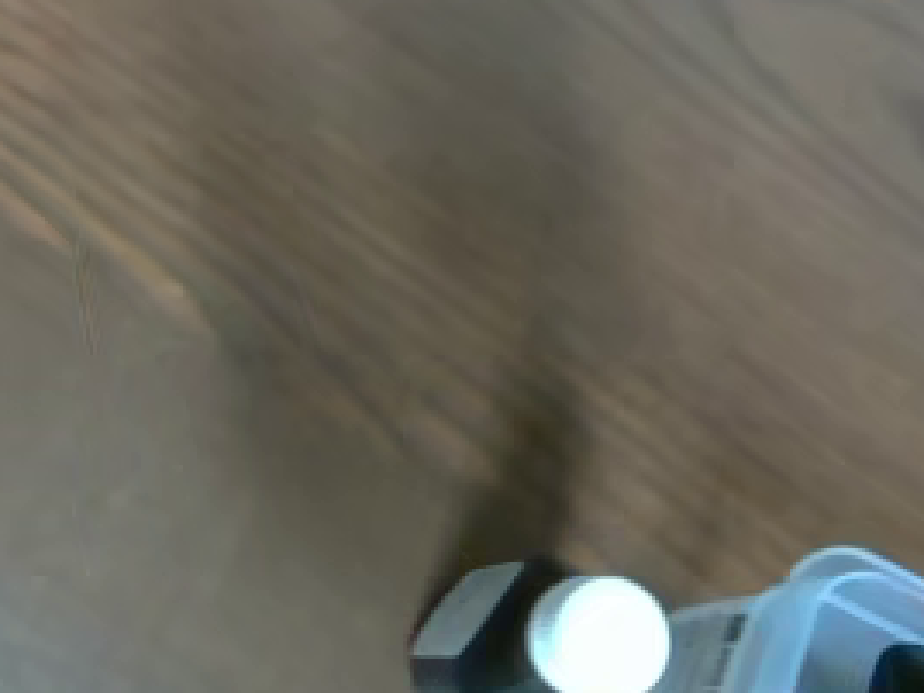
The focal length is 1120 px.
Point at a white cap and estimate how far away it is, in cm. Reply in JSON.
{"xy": [594, 639], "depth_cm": 27.1}
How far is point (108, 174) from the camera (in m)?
0.403
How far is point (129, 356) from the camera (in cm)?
38.5
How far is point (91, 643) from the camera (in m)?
0.356
